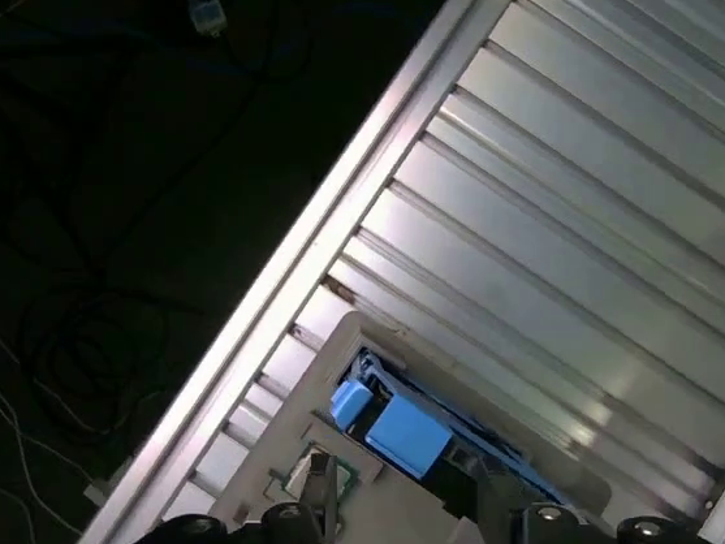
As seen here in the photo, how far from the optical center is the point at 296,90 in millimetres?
1192

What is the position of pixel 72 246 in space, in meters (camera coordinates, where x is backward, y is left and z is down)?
(-1.181, 0.663, -0.058)

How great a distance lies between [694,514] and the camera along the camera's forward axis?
0.344 m

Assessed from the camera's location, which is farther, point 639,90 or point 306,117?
point 306,117

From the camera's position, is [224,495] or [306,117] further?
[306,117]

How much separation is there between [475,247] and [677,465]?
205 millimetres

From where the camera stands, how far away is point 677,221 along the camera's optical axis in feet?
1.156

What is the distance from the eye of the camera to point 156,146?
3.881 feet

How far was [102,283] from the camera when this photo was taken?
118.0cm

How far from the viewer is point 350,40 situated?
1197 millimetres

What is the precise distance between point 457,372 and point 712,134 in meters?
0.246

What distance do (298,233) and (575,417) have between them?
22.7 centimetres

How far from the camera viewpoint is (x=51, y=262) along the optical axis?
1.181 metres

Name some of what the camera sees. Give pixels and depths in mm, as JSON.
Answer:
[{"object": "disk", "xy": [397, 432], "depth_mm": 189}]

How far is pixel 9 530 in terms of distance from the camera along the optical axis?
118.3 centimetres

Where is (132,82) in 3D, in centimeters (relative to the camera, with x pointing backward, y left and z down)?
(-118.2, 52.7, -43.3)

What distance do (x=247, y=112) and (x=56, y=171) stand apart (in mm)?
454
